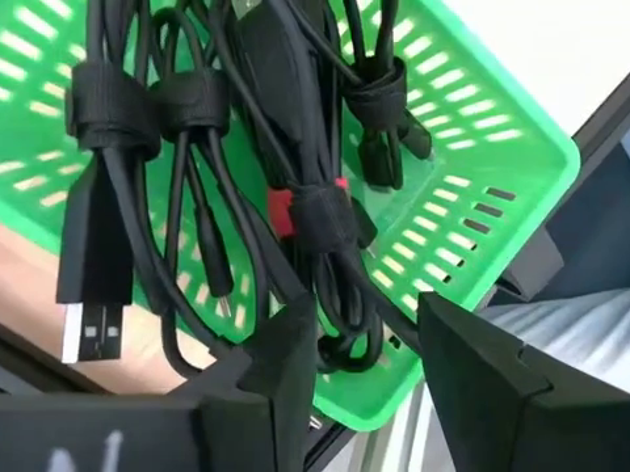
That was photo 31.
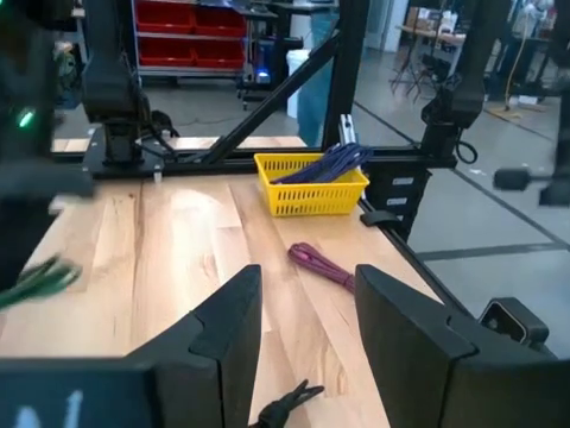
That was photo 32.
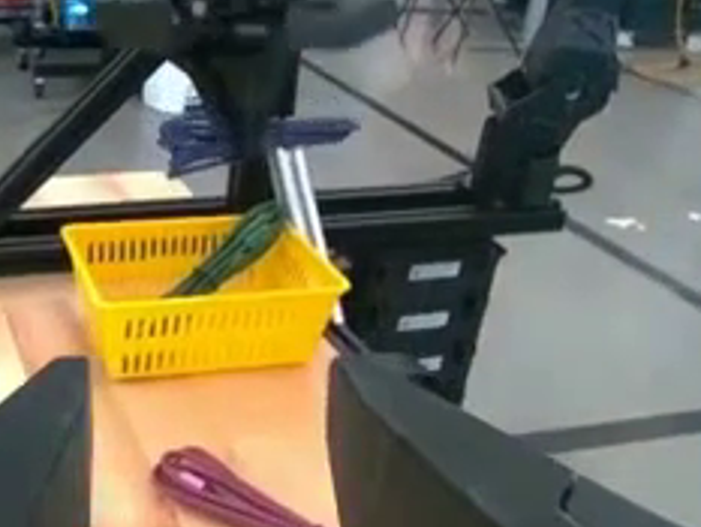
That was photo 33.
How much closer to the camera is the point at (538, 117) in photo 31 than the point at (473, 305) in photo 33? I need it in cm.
73.2 centimeters
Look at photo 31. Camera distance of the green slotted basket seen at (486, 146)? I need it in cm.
Roughly 15.6 centimeters
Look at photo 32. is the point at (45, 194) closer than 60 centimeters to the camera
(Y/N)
Y
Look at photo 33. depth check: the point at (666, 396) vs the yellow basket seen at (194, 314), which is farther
The point at (666, 396)
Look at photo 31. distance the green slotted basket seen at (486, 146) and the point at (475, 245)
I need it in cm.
Roughly 4.0 centimeters
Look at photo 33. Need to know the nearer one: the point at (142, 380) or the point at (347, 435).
The point at (347, 435)
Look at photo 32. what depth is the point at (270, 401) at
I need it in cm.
Roughly 31.4 centimeters
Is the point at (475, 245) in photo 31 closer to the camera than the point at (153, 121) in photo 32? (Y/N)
Y
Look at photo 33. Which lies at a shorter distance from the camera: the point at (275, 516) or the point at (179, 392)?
The point at (275, 516)
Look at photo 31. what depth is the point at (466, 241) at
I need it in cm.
Roughly 14.6 centimeters
